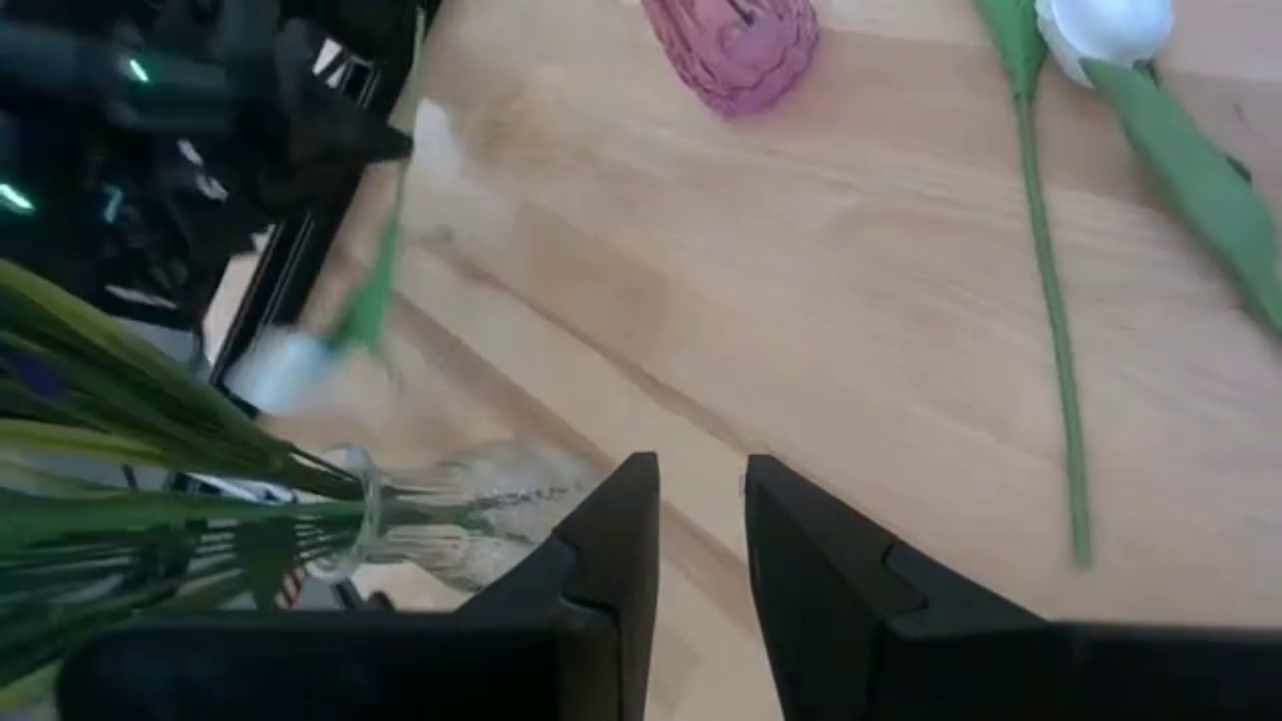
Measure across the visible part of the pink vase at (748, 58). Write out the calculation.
Actual span ~ 6.7 cm
Edges: (670, 58), (810, 58)
Span in pixels = 810 - 670 = 140 px
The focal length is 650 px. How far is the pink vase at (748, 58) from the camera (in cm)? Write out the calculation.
Depth = focal length * actual span / span in pixels = 650 * 6.7 / 140 = 31.1 cm
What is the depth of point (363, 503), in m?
0.228
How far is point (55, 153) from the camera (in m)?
0.287
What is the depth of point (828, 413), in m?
0.272
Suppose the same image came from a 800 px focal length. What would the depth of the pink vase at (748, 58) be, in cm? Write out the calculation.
Depth = focal length * actual span / span in pixels = 800 * 6.7 / 140 = 38.3 cm
